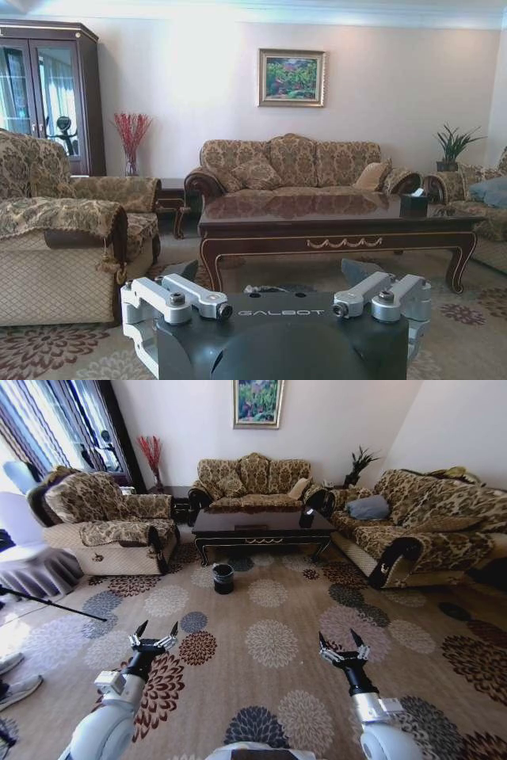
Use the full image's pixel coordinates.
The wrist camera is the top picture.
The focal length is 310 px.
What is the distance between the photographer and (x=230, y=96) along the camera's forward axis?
364.4cm

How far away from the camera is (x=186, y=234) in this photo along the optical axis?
10.462 feet

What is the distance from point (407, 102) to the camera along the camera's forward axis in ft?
12.59

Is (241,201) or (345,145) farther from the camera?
(345,145)

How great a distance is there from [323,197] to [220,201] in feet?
2.70

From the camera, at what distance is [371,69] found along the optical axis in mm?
3737

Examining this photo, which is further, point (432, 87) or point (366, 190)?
point (432, 87)

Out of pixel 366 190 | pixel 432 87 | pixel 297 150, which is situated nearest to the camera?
pixel 366 190

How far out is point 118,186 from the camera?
7.466ft

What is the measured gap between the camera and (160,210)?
2.92 metres

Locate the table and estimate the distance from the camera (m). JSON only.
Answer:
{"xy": [333, 230], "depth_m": 1.809}

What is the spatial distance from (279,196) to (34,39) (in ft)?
9.21

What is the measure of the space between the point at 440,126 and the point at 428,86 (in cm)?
51.8

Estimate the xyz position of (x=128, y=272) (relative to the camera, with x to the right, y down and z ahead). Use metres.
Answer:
(-0.708, 0.436, 1.745)

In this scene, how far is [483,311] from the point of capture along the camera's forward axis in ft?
5.77

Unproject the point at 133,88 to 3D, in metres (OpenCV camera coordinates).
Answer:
(-1.381, -1.206, 3.534)

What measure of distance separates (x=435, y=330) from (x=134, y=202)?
1.98 metres

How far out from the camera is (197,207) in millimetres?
3431
